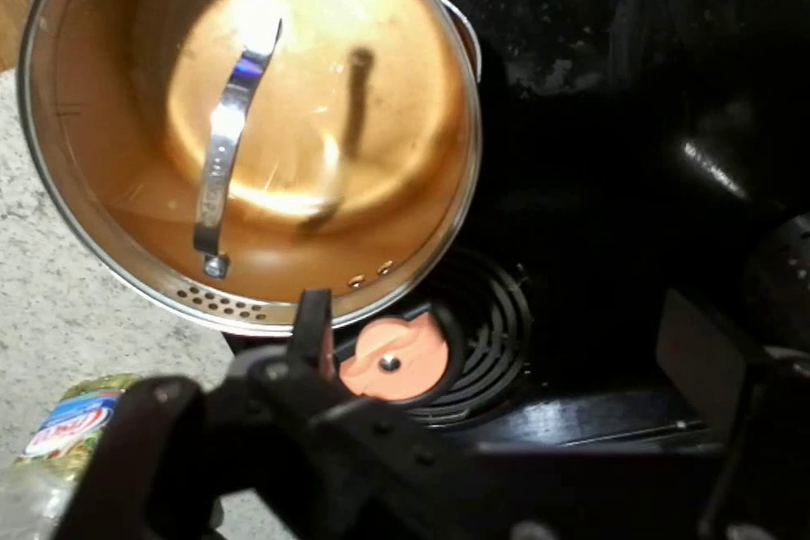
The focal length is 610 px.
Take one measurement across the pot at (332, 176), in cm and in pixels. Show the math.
Real span ≈ 23.3 cm
Edges: (27, 139), (480, 139)
Span in pixels = 480 − 27 = 453 px
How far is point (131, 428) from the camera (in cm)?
9.7
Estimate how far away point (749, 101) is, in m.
0.409
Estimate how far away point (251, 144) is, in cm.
44.2
